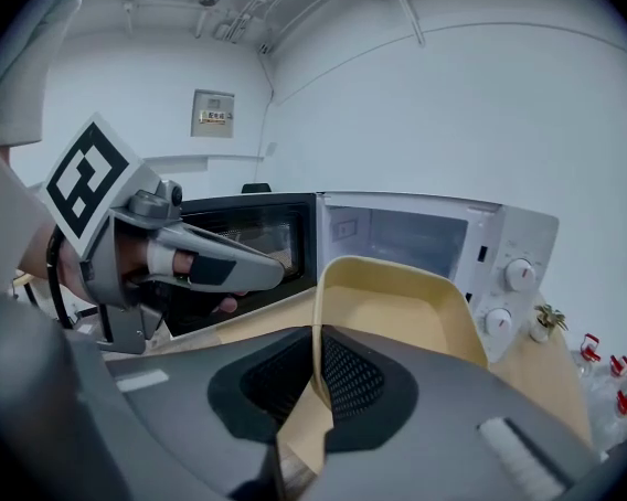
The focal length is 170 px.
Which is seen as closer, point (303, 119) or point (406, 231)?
point (406, 231)

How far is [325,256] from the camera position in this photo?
1.308ft

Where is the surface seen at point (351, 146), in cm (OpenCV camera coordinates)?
(28.0, -77.9, 108.6)

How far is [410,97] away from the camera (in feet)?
2.211

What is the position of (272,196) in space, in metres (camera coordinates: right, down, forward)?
(-0.074, -0.094, 0.282)

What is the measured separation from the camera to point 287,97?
1417 millimetres

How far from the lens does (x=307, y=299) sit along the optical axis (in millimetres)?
394

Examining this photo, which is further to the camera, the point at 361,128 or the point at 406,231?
the point at 361,128

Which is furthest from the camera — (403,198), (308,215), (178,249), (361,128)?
(361,128)

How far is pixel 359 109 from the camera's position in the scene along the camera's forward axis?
94.1 cm

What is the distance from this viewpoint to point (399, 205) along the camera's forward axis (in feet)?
0.805

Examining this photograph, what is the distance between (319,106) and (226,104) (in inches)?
43.71

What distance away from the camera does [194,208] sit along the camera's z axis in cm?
21.4

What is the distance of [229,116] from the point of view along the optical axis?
1.427 metres

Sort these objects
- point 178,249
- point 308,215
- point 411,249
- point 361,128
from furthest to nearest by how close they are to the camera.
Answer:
point 361,128 > point 411,249 > point 308,215 > point 178,249

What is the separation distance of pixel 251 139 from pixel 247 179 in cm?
48.3

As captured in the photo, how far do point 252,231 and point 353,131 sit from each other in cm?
119.7

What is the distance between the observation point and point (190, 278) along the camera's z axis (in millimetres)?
106

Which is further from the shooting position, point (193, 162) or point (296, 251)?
point (193, 162)

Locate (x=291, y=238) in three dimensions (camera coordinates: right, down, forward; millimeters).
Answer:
(-47, -25, 357)

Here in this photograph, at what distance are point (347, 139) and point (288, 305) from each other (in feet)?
4.098

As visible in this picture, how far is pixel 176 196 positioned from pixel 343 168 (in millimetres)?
1283

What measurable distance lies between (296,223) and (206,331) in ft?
0.933
